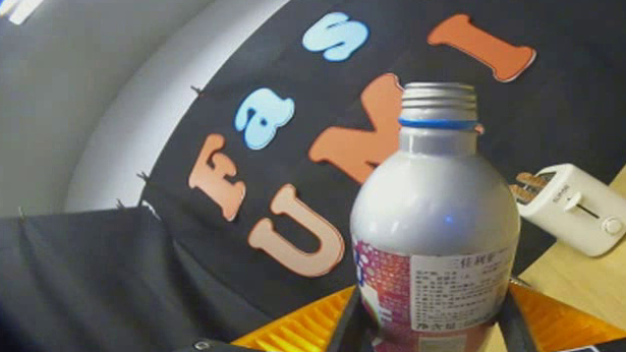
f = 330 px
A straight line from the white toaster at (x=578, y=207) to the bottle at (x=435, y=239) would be 15 inches long.
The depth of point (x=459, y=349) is 4 inches.
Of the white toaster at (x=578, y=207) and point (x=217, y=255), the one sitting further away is point (x=217, y=255).
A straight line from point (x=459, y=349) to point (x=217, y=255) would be 42 inches long.
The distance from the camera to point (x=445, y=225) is 4 inches.
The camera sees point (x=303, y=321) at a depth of 4 inches.
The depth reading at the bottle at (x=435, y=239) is 4 inches.
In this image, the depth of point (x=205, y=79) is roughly 58 inches.
